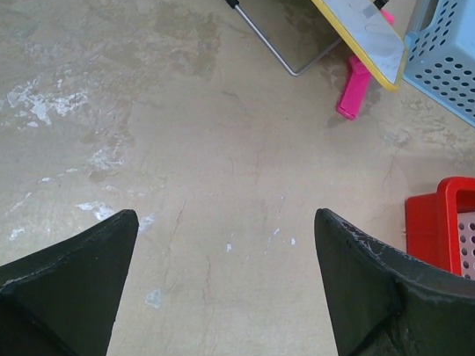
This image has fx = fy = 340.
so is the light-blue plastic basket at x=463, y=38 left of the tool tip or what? no
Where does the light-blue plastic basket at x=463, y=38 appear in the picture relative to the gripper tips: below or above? above
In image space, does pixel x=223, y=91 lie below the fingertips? no
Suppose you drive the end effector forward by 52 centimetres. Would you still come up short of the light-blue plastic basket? no
